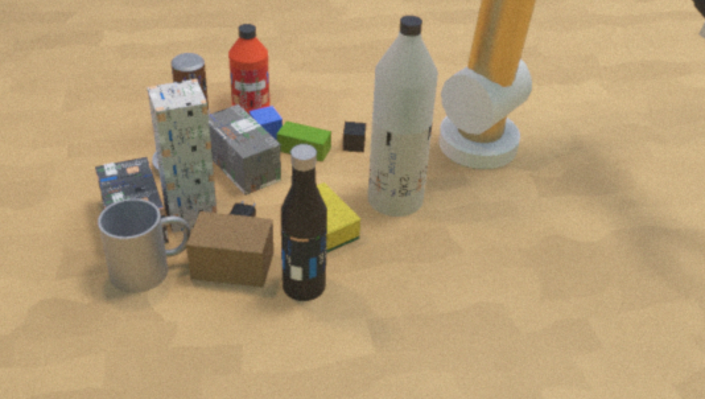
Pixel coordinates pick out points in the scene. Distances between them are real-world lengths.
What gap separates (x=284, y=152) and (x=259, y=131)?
0.090 m

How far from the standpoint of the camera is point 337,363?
104.7 centimetres

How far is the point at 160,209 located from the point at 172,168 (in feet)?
0.200

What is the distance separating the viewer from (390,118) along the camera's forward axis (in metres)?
1.150

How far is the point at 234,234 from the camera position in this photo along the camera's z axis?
112.5cm

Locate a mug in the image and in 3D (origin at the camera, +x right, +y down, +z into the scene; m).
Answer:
[140, 253], at (-0.274, 0.069, 1.085)

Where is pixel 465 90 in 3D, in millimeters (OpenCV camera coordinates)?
(178, -172, 1291)

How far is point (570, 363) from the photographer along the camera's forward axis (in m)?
1.057

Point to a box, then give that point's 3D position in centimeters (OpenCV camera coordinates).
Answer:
[244,149], at (-16.2, -7.5, 125.6)

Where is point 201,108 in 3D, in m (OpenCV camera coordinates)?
(-0.200, -0.120, 1.102)

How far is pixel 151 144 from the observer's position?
137.8cm

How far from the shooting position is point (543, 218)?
1.271 m

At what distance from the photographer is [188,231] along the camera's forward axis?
3.722 feet

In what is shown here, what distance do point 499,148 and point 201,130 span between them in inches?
19.63

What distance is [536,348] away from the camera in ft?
3.528

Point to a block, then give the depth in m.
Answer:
[306, 136], 1.348 m

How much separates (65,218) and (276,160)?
1.051 ft
